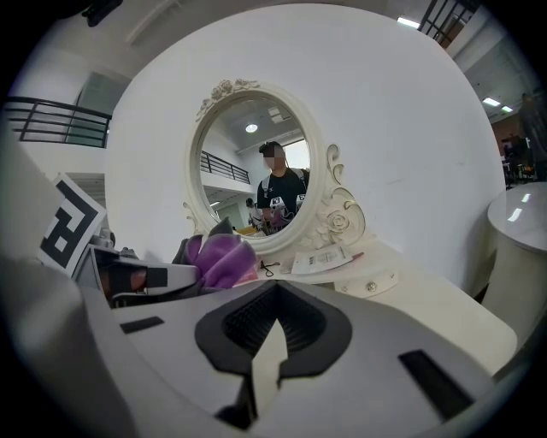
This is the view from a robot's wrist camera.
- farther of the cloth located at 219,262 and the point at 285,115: The point at 285,115.
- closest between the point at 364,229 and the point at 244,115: The point at 364,229.
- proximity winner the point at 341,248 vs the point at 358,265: The point at 358,265.
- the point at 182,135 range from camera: 45.4 cm.
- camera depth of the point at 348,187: 38.3 cm.
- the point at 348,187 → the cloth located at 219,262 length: 41.4 cm.
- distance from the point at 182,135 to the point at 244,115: 30.2 cm.
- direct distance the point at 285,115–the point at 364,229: 45.9 cm.
